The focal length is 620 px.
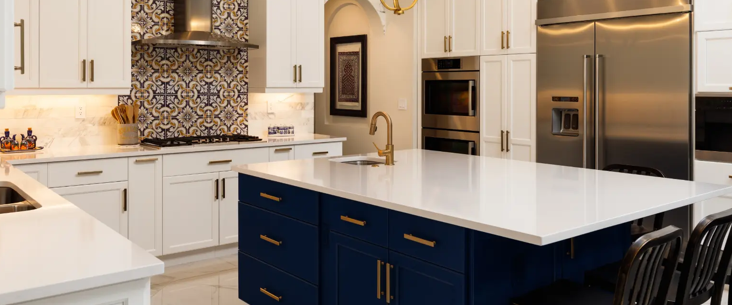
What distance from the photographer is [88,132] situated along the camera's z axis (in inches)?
185

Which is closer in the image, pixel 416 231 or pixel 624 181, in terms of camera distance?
pixel 416 231

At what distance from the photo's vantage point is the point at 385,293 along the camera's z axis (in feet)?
8.41

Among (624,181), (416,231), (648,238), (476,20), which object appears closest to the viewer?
(648,238)

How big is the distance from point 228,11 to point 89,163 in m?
1.84

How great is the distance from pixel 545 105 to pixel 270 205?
268 centimetres

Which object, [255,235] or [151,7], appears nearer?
[255,235]

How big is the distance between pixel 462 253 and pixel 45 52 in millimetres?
3377

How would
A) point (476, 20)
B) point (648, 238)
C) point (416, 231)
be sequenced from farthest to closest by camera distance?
1. point (476, 20)
2. point (416, 231)
3. point (648, 238)

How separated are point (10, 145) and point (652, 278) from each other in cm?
404

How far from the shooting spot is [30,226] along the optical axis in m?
1.93

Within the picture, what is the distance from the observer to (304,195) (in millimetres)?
2993

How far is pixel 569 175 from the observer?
3129 mm

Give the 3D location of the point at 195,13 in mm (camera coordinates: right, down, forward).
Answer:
(-1366, -1114, 4821)

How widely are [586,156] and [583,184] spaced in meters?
2.00

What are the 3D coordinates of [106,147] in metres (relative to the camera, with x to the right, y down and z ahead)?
(-1.97, -0.04, 4.57)

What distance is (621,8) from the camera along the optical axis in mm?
4459

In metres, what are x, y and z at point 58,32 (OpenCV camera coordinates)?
(-2.16, -0.84, 4.18)

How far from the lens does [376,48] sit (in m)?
6.43

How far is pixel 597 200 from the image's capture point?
245cm

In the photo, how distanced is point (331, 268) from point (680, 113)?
2.77 m

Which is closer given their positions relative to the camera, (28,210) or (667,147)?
(28,210)

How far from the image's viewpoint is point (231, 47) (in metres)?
5.03
